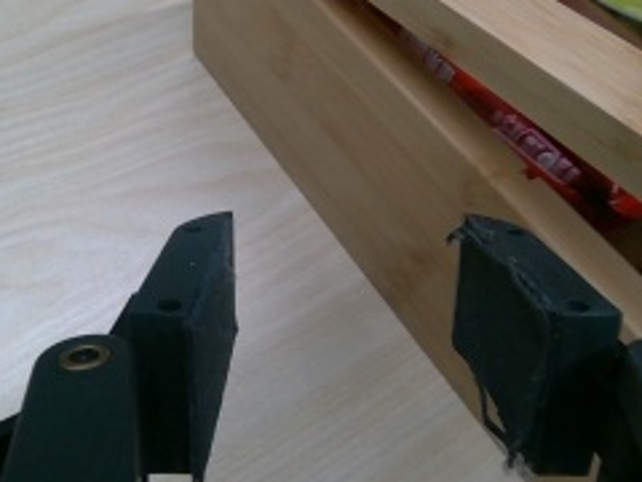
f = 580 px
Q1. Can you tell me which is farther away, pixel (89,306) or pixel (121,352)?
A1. Pixel (89,306)

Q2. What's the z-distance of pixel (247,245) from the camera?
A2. 20.1 cm

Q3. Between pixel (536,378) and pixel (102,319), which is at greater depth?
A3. Pixel (102,319)

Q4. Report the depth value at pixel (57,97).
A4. 22.4 cm

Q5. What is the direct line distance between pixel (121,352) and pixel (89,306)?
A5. 12.0 cm

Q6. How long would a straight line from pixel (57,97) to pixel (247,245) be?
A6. 10.0 cm

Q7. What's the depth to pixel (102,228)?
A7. 19.6 cm

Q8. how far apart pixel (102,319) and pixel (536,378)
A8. 13.9 cm

